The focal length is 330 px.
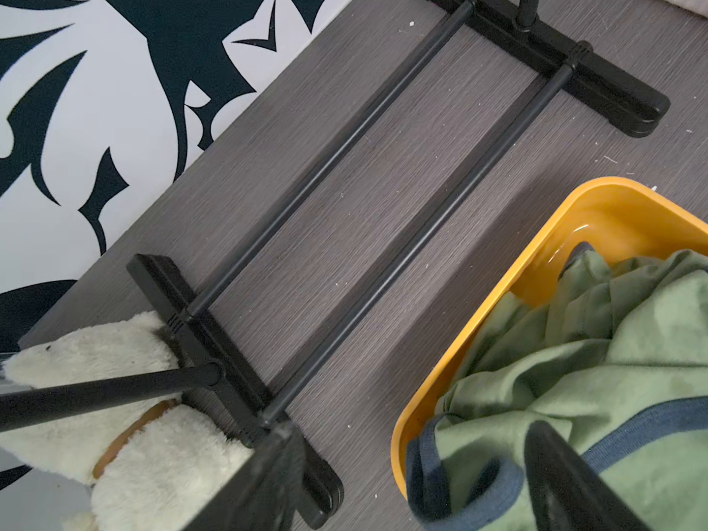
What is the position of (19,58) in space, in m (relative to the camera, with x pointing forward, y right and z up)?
(0.375, -0.319, 0.189)

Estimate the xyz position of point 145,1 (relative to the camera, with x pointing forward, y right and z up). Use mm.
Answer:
(396, -223, 271)

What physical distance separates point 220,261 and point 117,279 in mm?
163

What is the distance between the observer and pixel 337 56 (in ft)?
1.634

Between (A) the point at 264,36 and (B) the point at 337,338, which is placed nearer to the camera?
(B) the point at 337,338

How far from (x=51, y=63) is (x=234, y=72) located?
7.46 inches

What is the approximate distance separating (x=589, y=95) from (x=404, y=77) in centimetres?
23.1

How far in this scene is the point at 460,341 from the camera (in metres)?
0.301

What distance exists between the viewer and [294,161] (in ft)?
1.595

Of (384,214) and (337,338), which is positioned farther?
(384,214)

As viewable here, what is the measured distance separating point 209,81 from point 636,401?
580mm

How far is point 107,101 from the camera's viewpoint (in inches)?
17.27

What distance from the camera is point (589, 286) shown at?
0.833 ft

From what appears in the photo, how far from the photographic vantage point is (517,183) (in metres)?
0.378

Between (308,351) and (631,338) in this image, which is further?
(308,351)

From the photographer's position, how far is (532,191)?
1.216 feet

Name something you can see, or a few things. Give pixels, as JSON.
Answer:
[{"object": "cream plush toy", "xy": [132, 411]}]

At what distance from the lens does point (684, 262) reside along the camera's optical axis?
0.694 ft
